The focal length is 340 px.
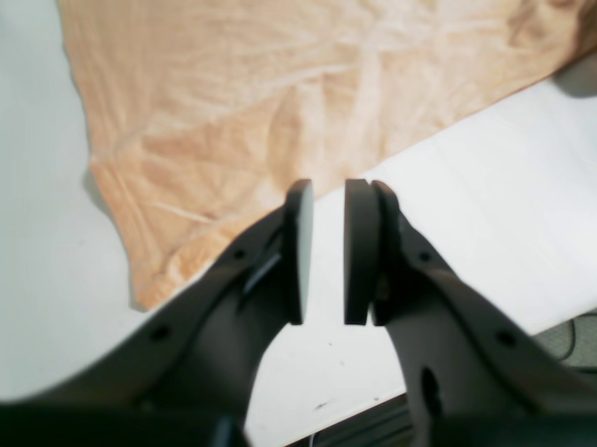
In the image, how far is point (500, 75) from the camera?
0.25 meters

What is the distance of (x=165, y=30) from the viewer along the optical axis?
38.2 cm

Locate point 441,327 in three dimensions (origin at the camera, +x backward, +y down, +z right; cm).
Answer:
(-6.8, 2.2, 3.0)

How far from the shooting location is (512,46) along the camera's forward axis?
0.842 feet

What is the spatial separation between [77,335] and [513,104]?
37.2cm

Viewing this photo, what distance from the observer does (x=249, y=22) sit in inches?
13.76

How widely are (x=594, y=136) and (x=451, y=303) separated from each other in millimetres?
242

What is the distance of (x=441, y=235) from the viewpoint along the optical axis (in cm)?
21.8

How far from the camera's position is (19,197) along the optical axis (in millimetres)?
349

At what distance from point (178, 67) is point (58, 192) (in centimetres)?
16.4

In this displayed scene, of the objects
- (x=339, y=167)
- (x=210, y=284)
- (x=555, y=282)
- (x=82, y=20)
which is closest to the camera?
(x=210, y=284)

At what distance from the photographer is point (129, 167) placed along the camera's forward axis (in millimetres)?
305

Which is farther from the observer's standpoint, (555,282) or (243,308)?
(555,282)

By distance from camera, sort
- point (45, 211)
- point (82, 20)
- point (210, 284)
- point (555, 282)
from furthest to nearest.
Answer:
point (82, 20) → point (45, 211) → point (555, 282) → point (210, 284)

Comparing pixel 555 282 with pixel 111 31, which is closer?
pixel 555 282

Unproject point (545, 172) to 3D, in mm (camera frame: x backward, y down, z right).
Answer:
(-214, -35, 169)

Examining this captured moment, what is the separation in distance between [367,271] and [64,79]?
17.60 inches

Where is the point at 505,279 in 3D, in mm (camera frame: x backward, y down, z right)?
(-198, 35, 129)

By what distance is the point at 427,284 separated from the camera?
0.239 feet

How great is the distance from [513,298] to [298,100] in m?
0.22

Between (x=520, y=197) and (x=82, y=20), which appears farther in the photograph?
(x=82, y=20)

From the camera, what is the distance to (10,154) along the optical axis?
0.38 m

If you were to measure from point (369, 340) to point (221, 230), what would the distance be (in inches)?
5.23
